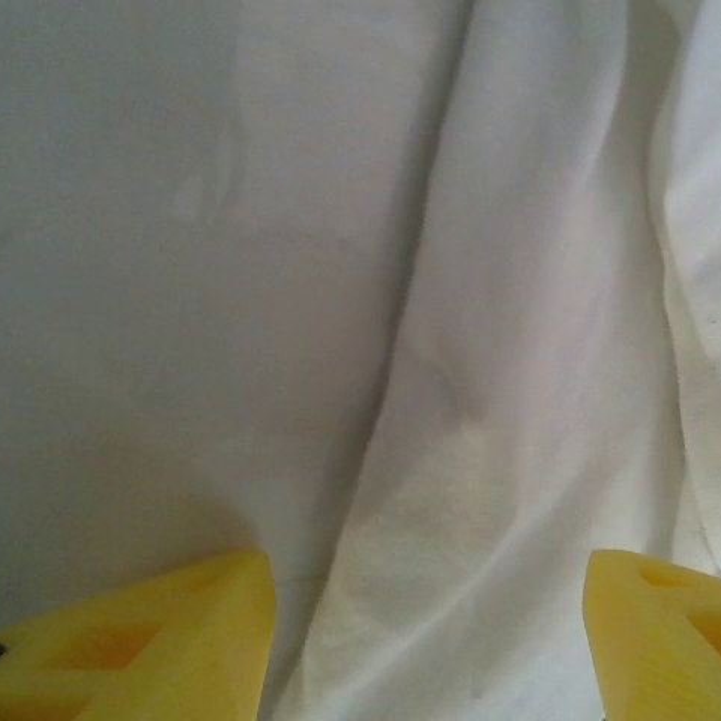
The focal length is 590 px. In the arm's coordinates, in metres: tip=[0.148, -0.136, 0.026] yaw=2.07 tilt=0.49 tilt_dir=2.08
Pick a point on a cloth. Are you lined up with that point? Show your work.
Cloth: at (430, 301)
Spot straight below the gripper: (399, 537)
Error right in the picture: about 0.007 m
Error up in the picture: about 0.042 m
Picture right, in the arm's axes = (cos(yaw), sin(yaw)) = (cos(2.07), sin(2.07)) = (-0.479, 0.878)
Picture up, in the arm's axes = (-sin(yaw), cos(yaw)) = (-0.878, -0.479)
Move = error right * picture right + error up * picture up = 0.007 * (-0.479, 0.878) + 0.042 * (-0.878, -0.479) = (-0.040, -0.014) m
Target = tip + move = (0.148, -0.136) + (-0.040, -0.014) = (0.108, -0.150) m
Distance to move = sqrt((-0.040)^2 + (-0.014)^2) = 0.042 m
Lined up (within 0.02 m)? 0.042 >= 0.02, so no
